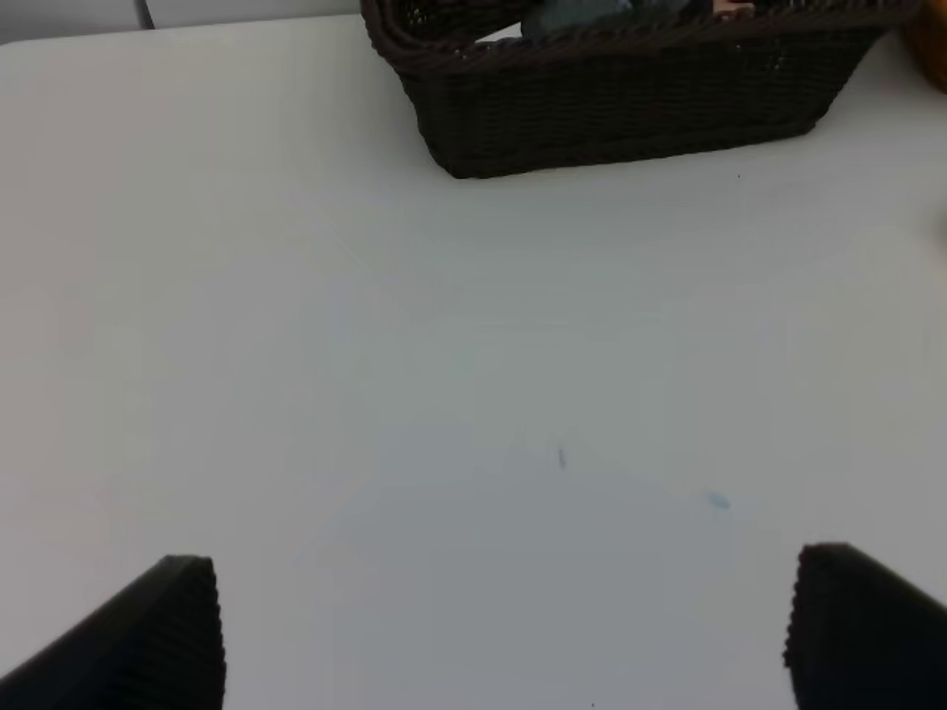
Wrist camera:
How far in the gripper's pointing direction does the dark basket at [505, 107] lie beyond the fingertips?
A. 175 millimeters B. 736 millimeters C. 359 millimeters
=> C. 359 millimeters
